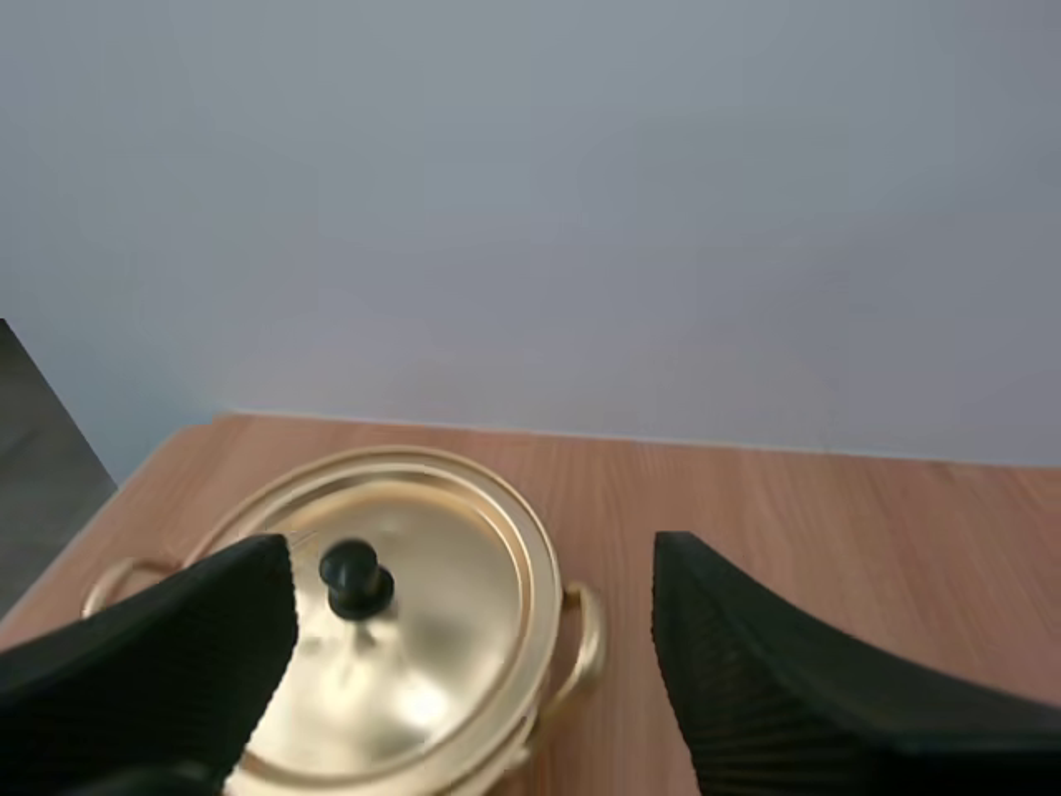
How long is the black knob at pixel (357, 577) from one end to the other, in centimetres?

~3.3 centimetres

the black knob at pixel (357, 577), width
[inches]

~0.9 inches

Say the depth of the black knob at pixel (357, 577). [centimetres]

~24.6 centimetres

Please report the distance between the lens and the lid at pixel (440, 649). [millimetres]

~251 millimetres

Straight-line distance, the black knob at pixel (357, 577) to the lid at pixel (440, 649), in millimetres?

~43 millimetres

